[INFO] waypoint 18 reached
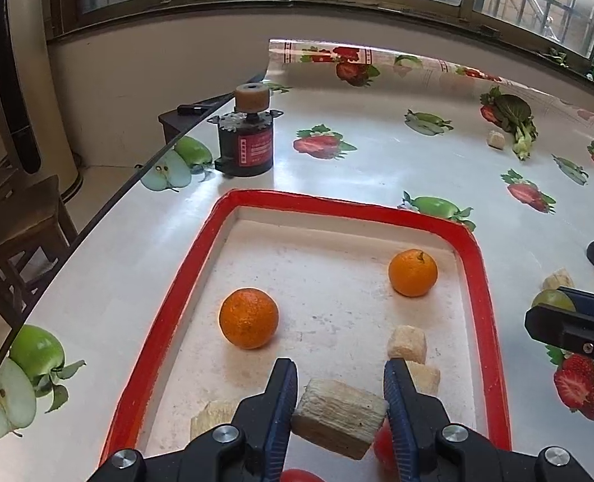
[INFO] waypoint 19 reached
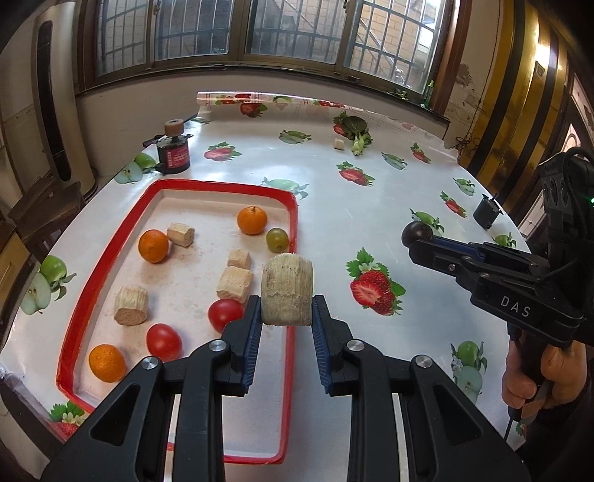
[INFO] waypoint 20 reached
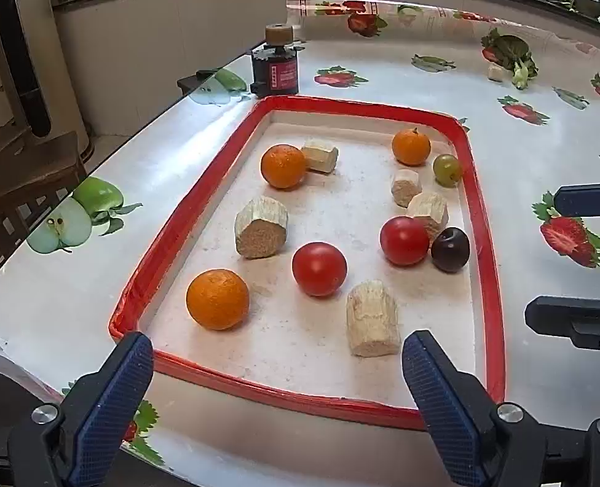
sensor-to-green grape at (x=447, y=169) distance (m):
0.30
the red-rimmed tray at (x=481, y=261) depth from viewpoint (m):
0.23
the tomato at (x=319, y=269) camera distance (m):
0.21
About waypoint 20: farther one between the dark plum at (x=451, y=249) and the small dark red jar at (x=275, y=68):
small dark red jar
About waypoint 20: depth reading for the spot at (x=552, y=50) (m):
0.56
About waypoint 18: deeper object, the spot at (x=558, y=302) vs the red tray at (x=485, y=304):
red tray at (x=485, y=304)
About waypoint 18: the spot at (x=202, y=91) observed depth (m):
1.42
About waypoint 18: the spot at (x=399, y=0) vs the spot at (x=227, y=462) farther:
spot at (x=399, y=0)
